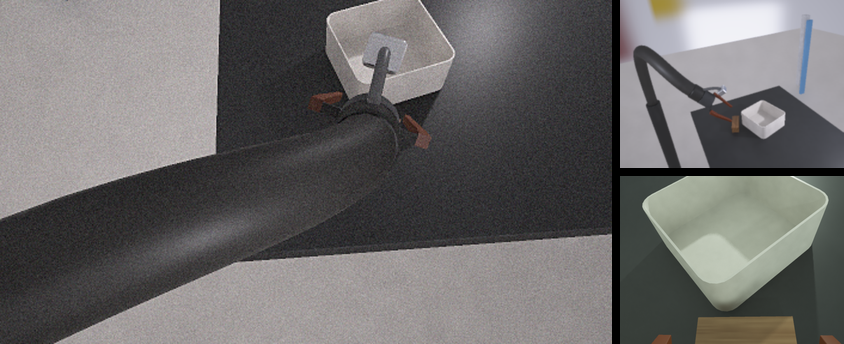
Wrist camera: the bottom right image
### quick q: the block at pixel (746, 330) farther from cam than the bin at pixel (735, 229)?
No

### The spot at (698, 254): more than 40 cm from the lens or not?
No

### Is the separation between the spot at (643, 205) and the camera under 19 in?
Yes

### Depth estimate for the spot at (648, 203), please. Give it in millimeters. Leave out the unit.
245

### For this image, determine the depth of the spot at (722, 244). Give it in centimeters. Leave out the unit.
27.7

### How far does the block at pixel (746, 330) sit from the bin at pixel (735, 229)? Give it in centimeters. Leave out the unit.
15.9

